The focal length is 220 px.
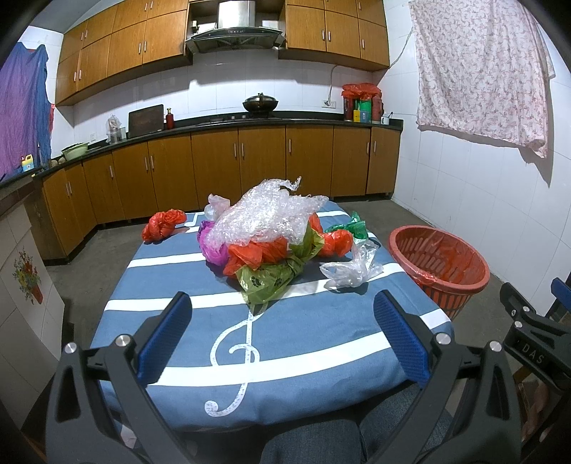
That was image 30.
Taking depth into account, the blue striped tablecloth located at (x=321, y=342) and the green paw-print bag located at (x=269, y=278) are 12 centimeters apart.
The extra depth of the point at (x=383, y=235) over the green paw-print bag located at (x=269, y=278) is 117 centimeters.
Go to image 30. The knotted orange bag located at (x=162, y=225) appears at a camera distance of 47 centimeters.
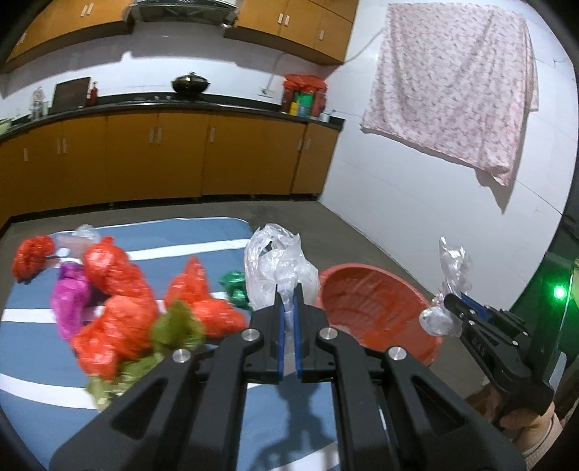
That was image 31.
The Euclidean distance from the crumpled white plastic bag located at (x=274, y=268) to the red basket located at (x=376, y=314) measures 46 centimeters.
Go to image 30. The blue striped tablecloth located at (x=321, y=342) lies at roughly 25 centimeters from the camera.
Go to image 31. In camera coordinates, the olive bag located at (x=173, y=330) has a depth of 18 centimeters.
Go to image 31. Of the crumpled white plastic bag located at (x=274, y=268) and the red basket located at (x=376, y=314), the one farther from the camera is the red basket.
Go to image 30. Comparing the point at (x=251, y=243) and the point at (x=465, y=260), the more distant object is the point at (x=465, y=260).
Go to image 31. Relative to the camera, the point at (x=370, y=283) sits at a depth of 48 centimeters.
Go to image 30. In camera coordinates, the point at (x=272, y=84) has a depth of 183 centimeters.
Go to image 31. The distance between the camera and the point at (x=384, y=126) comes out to 141 centimeters.
